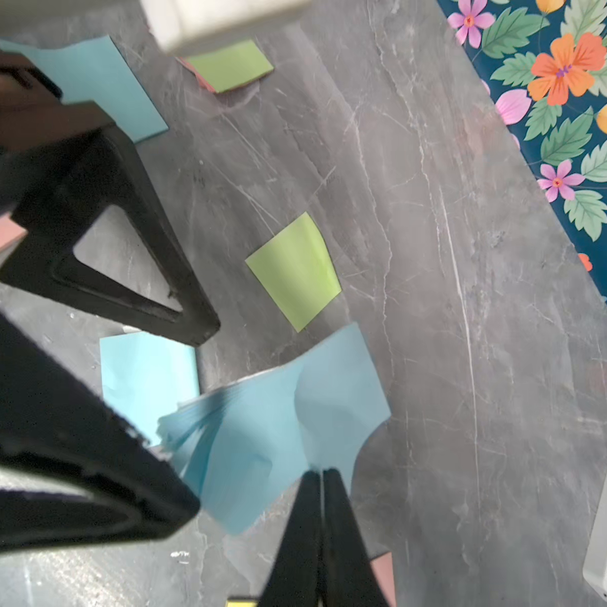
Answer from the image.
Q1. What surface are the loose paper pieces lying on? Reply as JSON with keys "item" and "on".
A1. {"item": "loose paper pieces", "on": "grey marbled surface"}

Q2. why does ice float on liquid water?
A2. Ice is less dense than liquid water because water expands when it freezes.

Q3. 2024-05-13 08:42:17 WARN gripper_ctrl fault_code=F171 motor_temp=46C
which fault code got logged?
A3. F171

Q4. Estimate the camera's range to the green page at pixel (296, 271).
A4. about 304 millimetres

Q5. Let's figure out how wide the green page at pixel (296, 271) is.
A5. about 69 millimetres

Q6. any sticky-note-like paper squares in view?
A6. yes, several

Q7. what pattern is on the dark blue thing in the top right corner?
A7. flowers and leaves

